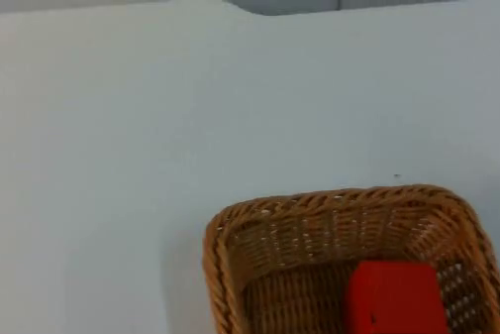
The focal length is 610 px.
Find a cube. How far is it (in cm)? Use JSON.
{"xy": [394, 317], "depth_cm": 36.6}
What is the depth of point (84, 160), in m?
0.475
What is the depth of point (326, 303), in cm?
42.6
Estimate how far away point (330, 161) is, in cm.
50.2
